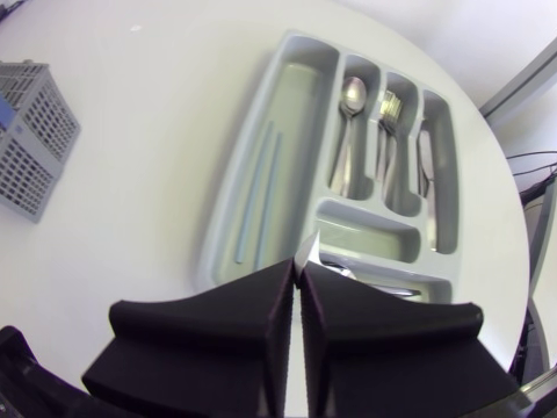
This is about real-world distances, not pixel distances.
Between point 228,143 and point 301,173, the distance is 9.4 centimetres.
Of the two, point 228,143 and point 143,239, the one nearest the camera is point 143,239.
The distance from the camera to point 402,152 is 32.9 centimetres.
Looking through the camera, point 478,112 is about 45.0 centimetres away.
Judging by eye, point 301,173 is 30.5 centimetres from the camera.
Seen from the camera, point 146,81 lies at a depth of 31.2 centimetres.
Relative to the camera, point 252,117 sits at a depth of 25.9 centimetres.
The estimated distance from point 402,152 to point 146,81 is 37.5 centimetres.
